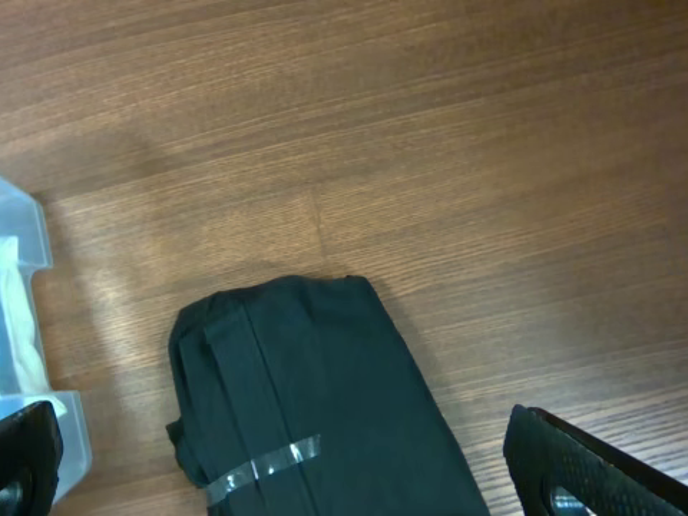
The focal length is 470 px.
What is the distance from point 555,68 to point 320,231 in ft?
0.782

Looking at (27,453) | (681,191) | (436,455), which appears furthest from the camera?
(681,191)

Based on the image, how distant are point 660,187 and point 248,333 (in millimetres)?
339

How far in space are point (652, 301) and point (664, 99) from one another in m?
0.165

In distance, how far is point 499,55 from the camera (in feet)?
1.319

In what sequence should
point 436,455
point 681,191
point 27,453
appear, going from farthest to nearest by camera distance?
1. point 681,191
2. point 436,455
3. point 27,453

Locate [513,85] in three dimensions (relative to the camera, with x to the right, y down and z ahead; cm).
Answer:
(13.9, -14.3, 39.8)

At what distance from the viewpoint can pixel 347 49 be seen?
0.396 m

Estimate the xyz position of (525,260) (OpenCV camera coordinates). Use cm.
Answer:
(13.9, 0.2, 37.7)

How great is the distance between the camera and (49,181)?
14.41 inches

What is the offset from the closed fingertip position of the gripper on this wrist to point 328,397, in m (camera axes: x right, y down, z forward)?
(0.000, 0.059, 0.219)

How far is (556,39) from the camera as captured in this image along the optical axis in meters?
0.407

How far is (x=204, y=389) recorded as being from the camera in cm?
30.8

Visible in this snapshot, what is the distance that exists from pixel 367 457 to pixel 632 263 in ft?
0.828

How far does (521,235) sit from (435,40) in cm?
17.8

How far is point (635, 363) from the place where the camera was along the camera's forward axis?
37.0 cm

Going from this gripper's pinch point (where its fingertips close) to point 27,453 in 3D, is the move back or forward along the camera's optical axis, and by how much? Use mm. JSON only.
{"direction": "back", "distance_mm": 18}

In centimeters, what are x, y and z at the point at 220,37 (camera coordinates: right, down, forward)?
(-10.8, -19.1, 39.2)

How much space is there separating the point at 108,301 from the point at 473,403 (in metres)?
0.294

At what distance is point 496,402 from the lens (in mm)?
360

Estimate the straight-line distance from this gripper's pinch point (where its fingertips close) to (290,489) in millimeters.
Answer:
234

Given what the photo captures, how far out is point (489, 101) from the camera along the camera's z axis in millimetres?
395

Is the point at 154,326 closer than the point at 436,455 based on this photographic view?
No

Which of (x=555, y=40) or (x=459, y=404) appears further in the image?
(x=555, y=40)

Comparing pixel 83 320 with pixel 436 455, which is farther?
pixel 83 320

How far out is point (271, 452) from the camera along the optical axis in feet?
0.983

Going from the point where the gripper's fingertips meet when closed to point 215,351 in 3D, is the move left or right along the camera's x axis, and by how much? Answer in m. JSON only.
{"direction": "left", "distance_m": 0.076}
